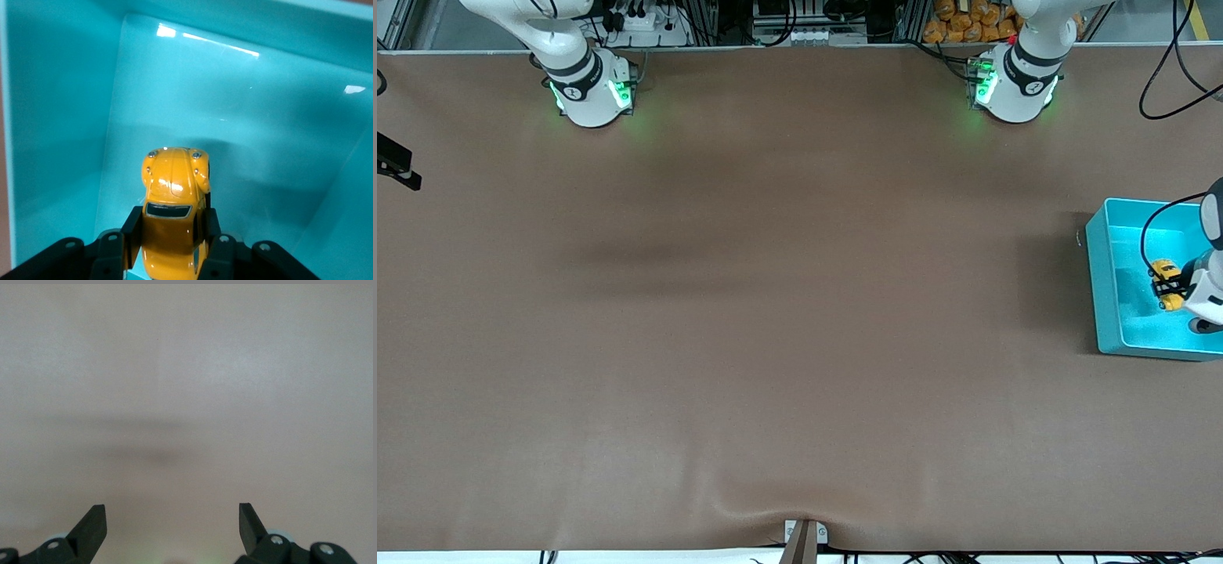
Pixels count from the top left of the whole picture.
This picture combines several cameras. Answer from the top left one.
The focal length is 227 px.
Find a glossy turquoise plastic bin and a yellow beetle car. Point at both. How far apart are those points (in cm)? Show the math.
Glossy turquoise plastic bin: pixel (52, 117), depth ≈ 15.9 cm
Yellow beetle car: pixel (172, 204), depth ≈ 14.2 cm
Offset across the image ≈ 10.3 cm
Depth offset = 15.9 - 14.2 = 1.7 cm
Total distance = √(offset across the image² + depth offset²) = √(10.3² + 1.7²) = 10.4 cm
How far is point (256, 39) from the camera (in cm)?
17.1
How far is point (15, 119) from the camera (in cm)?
13.2
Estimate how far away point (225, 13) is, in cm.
13.1
